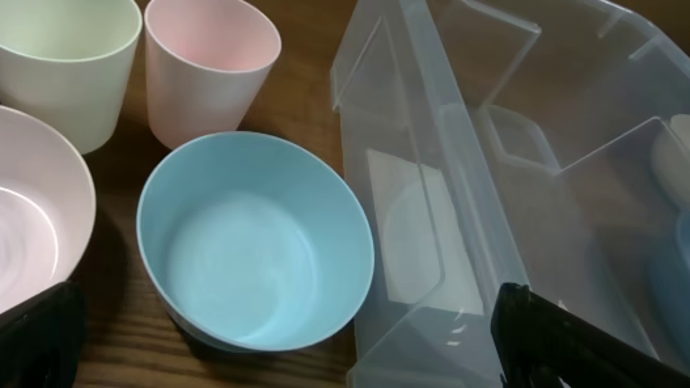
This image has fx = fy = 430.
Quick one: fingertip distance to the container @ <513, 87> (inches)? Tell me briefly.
16.3 in, roughly.
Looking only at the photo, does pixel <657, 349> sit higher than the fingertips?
No.
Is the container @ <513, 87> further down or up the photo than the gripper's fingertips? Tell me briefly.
In the photo, the container @ <513, 87> appears further up.
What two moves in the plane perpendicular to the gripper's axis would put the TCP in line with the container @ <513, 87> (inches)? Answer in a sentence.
You'd move 8.8 in right and 2.2 in down.
